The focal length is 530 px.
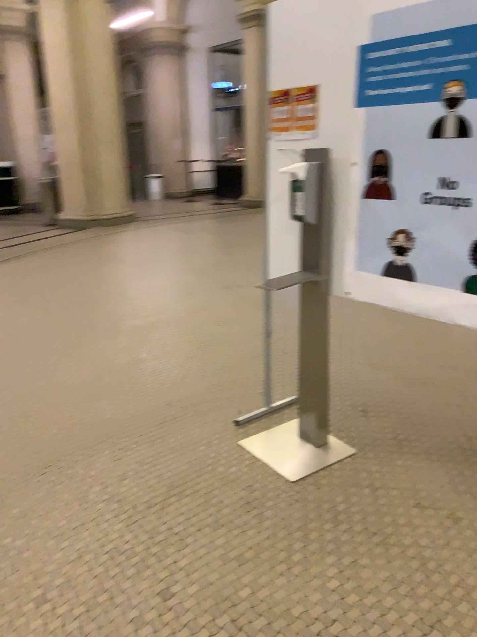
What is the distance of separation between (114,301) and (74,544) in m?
3.22

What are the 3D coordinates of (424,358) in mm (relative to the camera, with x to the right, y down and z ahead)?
(1243, 310, 3498)

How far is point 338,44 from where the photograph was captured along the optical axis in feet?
6.59

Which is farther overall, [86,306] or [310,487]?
[86,306]

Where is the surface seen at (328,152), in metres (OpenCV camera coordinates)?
(0.36, -0.64, 2.12)

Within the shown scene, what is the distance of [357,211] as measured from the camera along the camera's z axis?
6.86ft

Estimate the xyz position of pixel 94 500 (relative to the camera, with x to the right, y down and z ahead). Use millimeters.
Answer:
(-582, 767, 2146)

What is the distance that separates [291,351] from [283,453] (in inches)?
52.4

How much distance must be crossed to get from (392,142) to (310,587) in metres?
1.55

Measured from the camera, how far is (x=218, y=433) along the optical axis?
8.67ft

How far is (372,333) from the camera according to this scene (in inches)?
156

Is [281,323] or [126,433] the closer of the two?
[126,433]

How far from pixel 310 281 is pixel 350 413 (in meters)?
0.91

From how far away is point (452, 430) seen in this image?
103 inches

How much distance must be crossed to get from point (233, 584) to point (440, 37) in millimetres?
1896

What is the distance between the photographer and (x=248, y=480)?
2.26 m

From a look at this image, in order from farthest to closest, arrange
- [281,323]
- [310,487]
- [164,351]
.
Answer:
[281,323] → [164,351] → [310,487]

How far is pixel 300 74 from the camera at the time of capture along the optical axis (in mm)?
2178

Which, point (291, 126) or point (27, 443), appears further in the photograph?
point (27, 443)

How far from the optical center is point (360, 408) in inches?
112

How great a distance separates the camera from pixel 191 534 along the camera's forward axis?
1944 mm

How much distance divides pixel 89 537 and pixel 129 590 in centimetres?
31

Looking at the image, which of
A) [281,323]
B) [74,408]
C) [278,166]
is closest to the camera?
[278,166]
